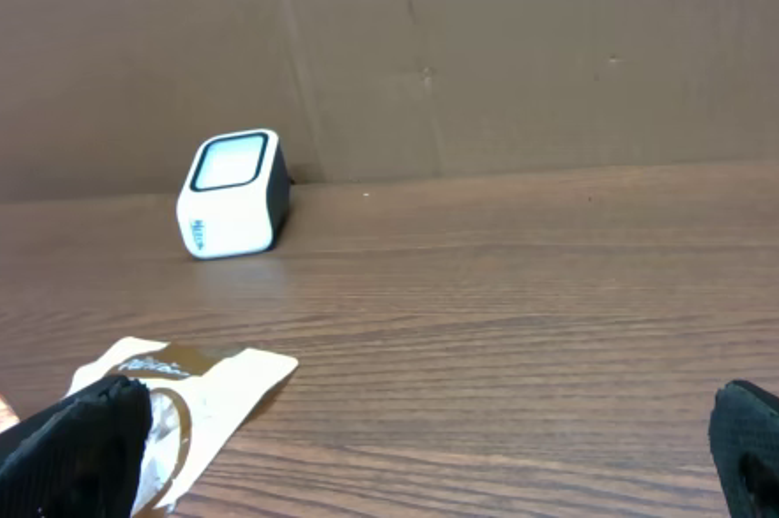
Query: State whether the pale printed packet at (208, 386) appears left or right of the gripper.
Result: For the pale printed packet at (208, 386), it's left.
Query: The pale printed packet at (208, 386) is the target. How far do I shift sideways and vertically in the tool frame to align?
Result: It's 160 mm left and 208 mm down.
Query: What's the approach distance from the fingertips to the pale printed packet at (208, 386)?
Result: The pale printed packet at (208, 386): 228 mm.
